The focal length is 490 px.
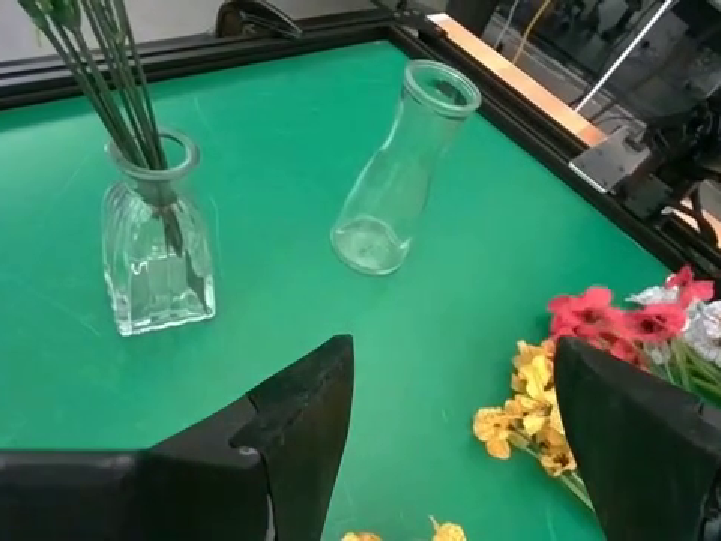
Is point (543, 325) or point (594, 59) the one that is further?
point (594, 59)

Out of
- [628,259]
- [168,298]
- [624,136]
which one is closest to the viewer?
[168,298]

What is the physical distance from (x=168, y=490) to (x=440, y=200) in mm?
414

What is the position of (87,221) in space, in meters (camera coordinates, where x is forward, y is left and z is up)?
(0.322, 0.172, 0.031)

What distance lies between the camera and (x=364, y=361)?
31.5 cm

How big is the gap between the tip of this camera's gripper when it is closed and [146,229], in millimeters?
169

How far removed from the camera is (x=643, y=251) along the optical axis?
0.489 meters

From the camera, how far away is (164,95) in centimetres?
41.7

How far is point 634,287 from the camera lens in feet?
1.465

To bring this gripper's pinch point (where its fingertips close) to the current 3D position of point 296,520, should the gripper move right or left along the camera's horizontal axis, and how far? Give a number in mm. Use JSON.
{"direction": "left", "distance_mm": 28}

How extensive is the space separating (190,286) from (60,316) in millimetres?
77

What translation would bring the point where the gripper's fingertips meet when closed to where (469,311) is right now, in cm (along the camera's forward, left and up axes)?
(25.9, -6.5, -1.1)

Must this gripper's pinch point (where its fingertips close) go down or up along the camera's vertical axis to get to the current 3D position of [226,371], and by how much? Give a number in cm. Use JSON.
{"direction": "down", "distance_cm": 3.8}

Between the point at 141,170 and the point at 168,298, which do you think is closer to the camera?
the point at 141,170

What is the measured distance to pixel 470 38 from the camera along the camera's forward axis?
26.53 inches

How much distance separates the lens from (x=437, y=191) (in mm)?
447

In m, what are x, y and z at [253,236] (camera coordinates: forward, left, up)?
(0.353, 0.075, 0.024)

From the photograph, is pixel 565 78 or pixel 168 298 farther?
pixel 565 78

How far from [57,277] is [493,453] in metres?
0.276

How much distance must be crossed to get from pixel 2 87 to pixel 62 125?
0.039 m

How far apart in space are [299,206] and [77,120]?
6.73 inches

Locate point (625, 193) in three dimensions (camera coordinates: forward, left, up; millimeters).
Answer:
(502, -285, 83)

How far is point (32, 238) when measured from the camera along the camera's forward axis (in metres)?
0.303

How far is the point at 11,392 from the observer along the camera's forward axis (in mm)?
249

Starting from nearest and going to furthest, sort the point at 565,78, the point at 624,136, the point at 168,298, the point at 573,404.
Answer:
the point at 573,404 < the point at 168,298 < the point at 624,136 < the point at 565,78

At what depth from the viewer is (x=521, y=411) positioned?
0.941 ft

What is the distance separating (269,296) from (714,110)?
0.421 m
